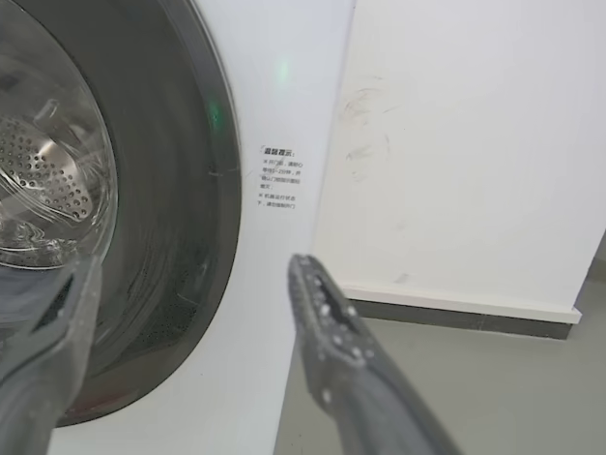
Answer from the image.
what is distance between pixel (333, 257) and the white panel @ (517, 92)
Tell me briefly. I'd say 44.1 centimeters.
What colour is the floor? The floor is grey.
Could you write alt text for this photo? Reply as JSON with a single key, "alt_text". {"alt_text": "Close view of a white front-loading washing machine with a round dark-rimmed door, beside a pale wall and grey floor, with two gripper fingers in the foreground."}
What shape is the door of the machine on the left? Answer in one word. Round
